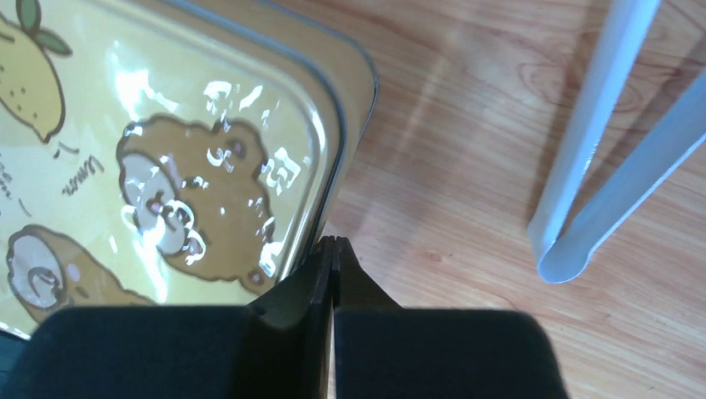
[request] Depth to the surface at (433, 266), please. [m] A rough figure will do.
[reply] Depth: 0.19 m.
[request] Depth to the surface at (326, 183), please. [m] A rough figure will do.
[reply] Depth: 0.11 m.
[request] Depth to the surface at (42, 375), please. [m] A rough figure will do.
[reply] Depth: 0.03 m.
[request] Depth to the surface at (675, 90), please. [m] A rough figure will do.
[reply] Depth: 0.13 m.
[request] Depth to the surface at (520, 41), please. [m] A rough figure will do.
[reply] Depth: 0.13 m.
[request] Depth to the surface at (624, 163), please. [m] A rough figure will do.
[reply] Depth: 0.14 m.
